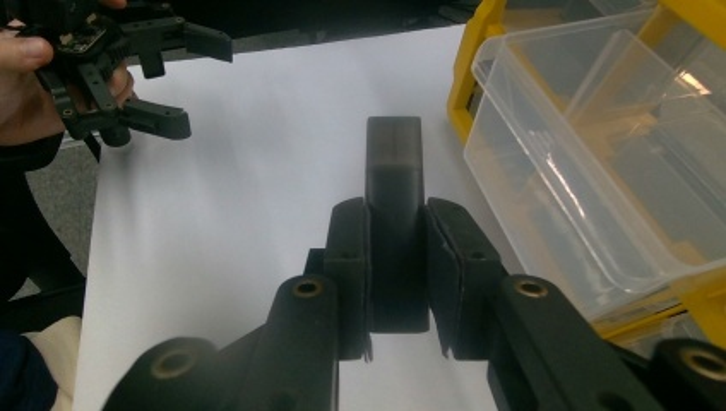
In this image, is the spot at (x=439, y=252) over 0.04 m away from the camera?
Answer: yes
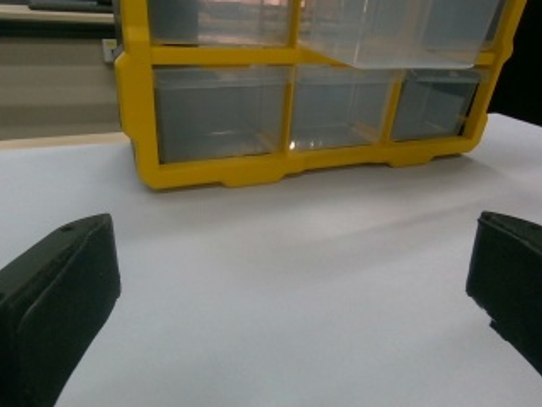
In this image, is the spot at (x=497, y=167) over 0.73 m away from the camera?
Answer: no
